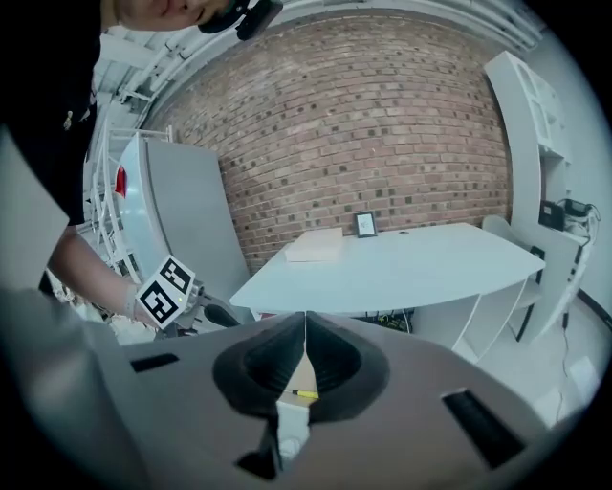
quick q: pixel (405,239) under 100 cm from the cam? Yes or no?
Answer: yes
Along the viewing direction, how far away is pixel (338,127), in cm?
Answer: roughly 67.6 cm
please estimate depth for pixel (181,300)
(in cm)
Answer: roughly 15.5 cm
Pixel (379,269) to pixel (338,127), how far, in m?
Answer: roughly 0.768 m
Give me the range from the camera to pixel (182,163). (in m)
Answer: roughly 0.565 m
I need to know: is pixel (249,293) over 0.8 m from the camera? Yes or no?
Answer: no
